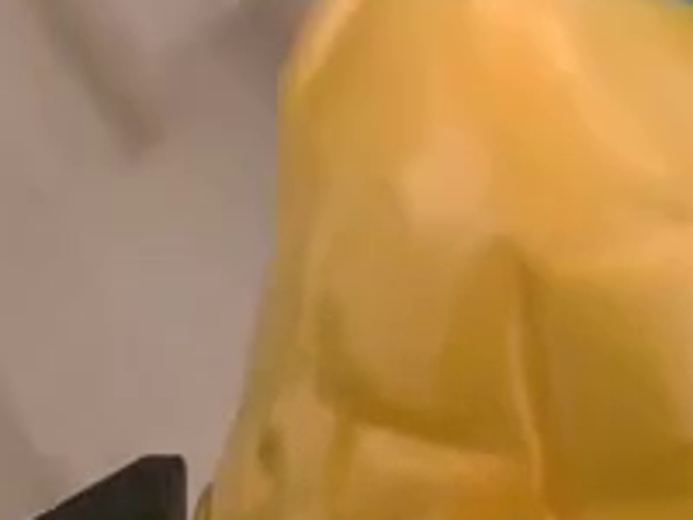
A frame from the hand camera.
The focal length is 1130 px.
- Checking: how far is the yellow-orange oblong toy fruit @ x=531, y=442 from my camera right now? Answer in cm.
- 6.8 cm
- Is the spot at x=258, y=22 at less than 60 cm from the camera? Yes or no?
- yes
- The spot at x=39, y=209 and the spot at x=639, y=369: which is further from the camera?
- the spot at x=39, y=209
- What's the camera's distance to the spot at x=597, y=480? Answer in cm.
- 6.7 cm
